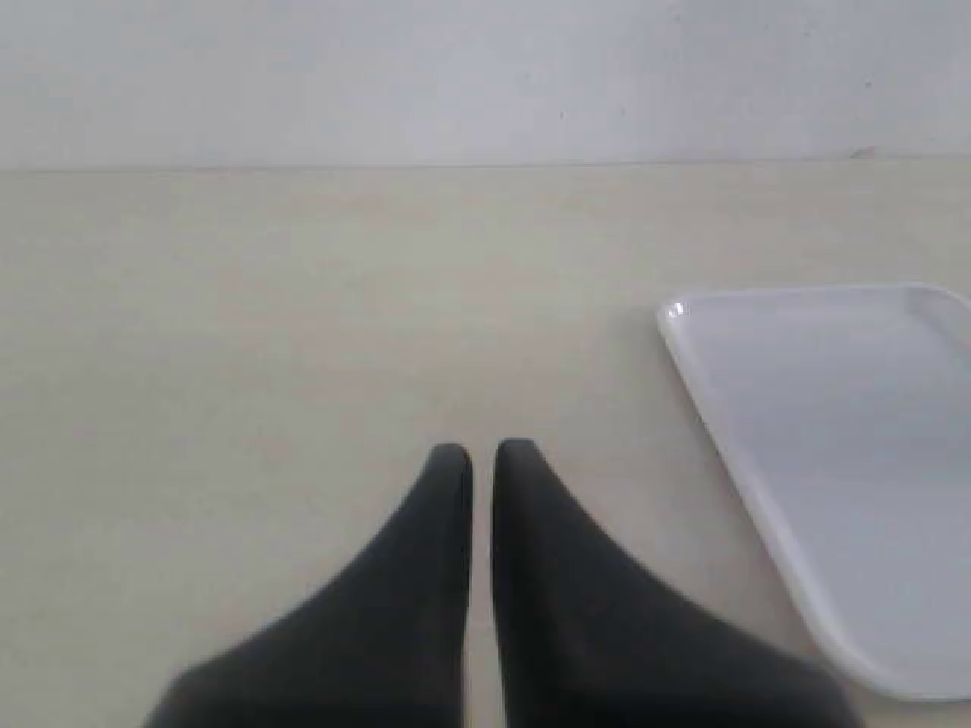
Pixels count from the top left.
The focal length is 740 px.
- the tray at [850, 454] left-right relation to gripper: right
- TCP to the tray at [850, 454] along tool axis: 22.4 cm
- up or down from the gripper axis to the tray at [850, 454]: down
